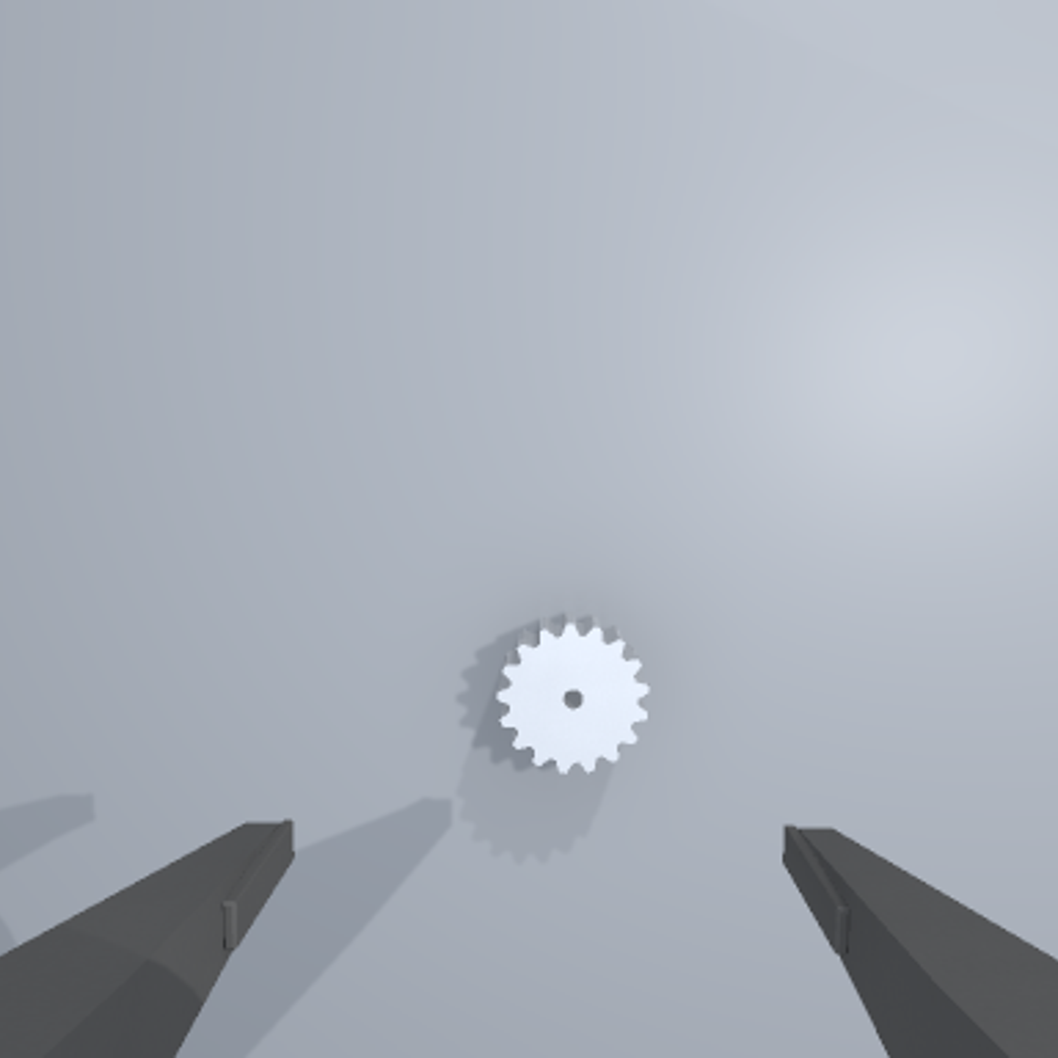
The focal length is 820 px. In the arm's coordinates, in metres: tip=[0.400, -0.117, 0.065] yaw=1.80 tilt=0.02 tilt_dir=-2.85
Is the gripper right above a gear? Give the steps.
Gear: pixel (560, 670)
Spot straight below the gripper: (543, 695)
Error right in the picture ≈ 0.005 m
Error up in the picture ≈ 0.008 m
Picture right, in the arm's axes = (cos(yaw), sin(yaw)) = (cos(1.80), sin(1.80)) = (-0.227, 0.974)
Picture up, in the arm's axes = (-sin(yaw), cos(yaw)) = (-0.974, -0.227)
Move = error right × picture right + error up × picture up = 0.005 × (-0.227, 0.974) + 0.008 × (-0.974, -0.227) = (-0.009, 0.003) m
Target = tip + move = (0.400, -0.117) + (-0.009, 0.003) = (0.391, -0.114) m
Length of the move = √((-0.009)² + 0.003²) = 0.009 m
Lined up (within 0.02 m)? 0.009 < 0.02, so yes
